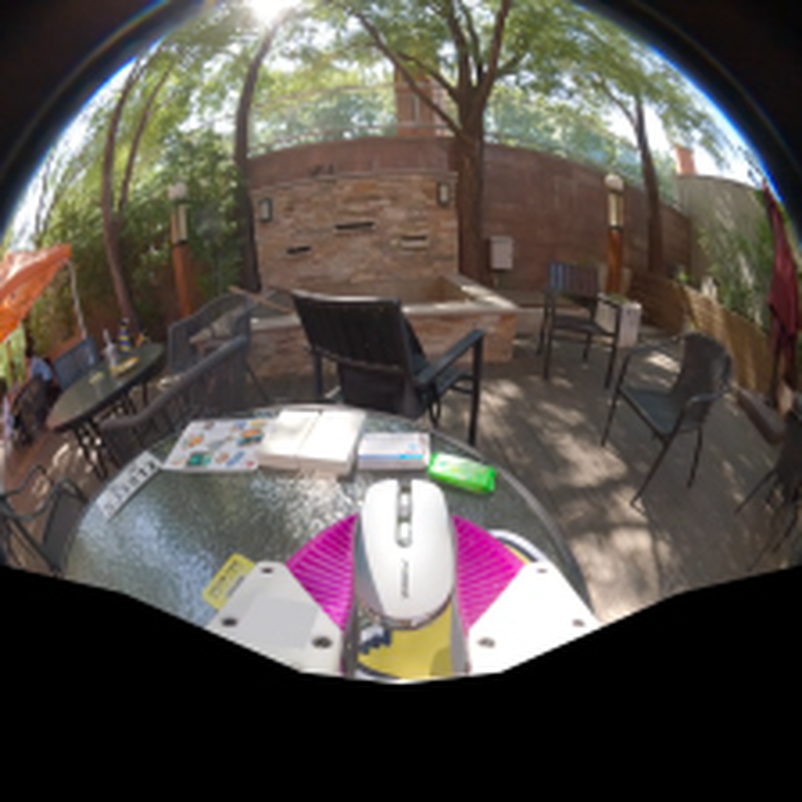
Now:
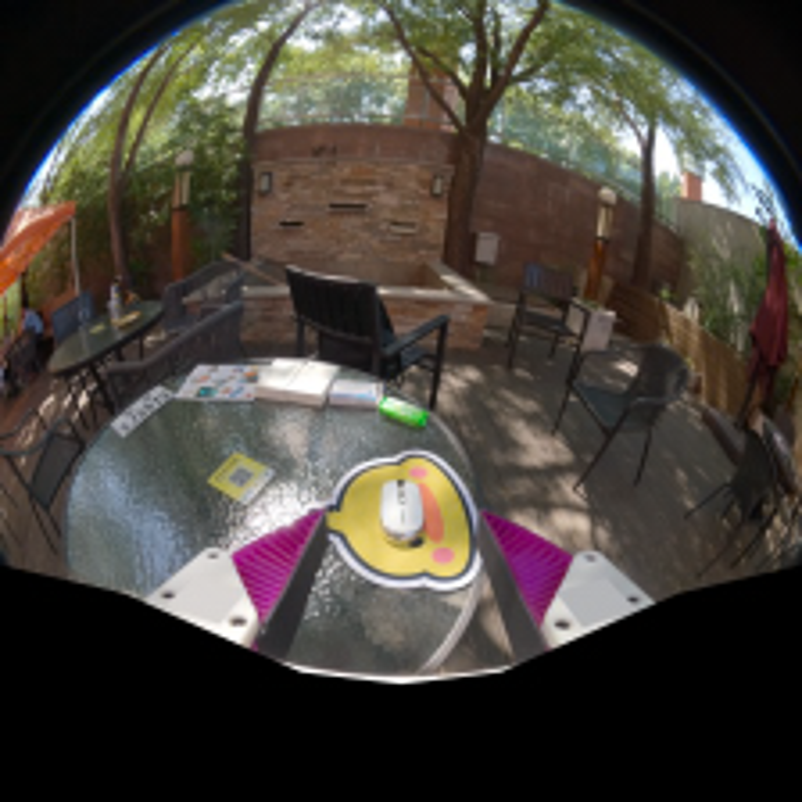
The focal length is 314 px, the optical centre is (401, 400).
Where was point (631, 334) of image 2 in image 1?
[656, 324]
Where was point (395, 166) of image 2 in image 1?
[397, 178]
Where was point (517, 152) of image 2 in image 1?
[515, 149]
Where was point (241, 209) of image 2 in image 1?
[244, 239]
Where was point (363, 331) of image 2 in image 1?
[390, 358]
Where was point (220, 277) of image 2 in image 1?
[228, 312]
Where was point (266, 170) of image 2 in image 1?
[265, 196]
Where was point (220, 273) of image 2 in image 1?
[228, 308]
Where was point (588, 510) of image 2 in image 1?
[648, 524]
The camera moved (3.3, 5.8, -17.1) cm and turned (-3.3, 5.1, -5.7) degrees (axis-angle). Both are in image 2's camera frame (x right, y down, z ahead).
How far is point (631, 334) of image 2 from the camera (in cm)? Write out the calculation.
Match in image 1: (656, 324)
Lens distortion: too large to triangulate
Depth ≈ 402.9 cm
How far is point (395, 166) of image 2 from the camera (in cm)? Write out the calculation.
Match in image 1: (397, 178)
Lens distortion: too large to triangulate
Depth ≈ 318.3 cm
